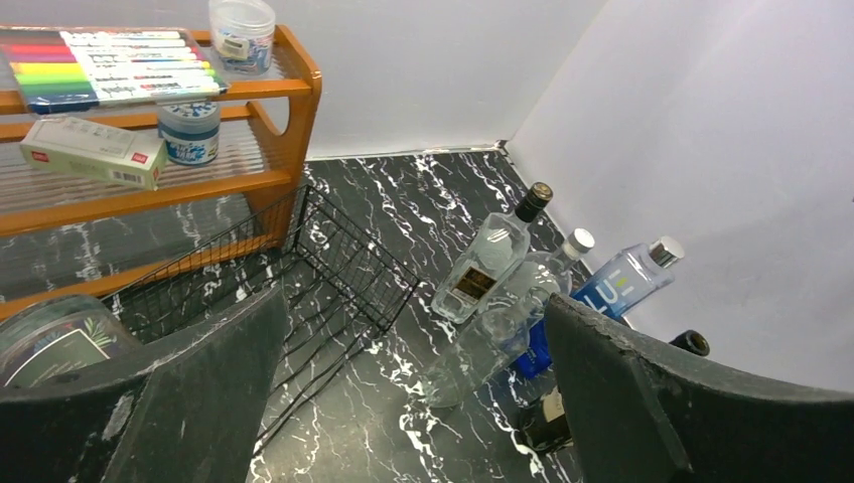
- approach-axis distance from the gripper tips to the blue bottle at pixel <632, 276> (cm): 22.1
- lateral move to align with the blue bottle at pixel <632, 276> (cm; use signs: + is right): 25.7
